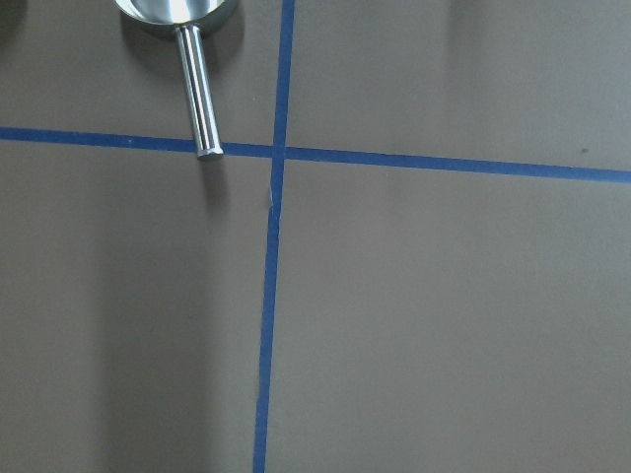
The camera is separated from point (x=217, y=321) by 36.9 cm.
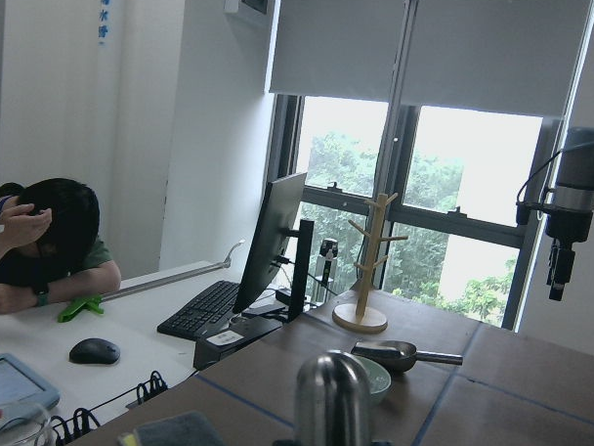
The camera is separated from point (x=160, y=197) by 241.7 cm.
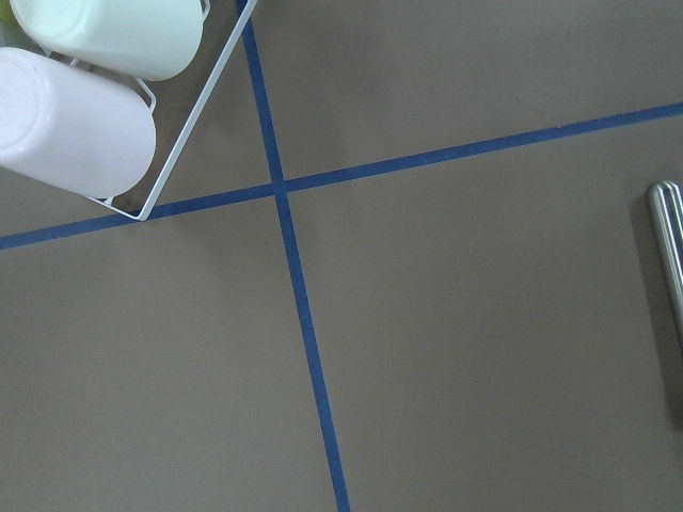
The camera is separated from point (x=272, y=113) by 40.3 cm.
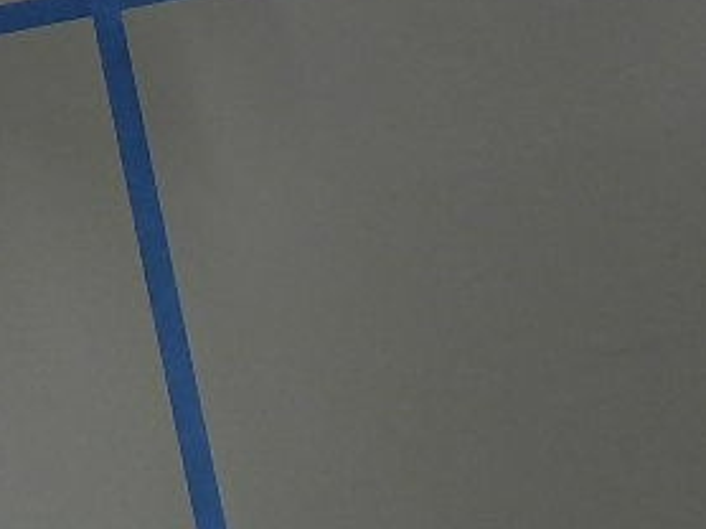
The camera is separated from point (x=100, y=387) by 39.8 cm.
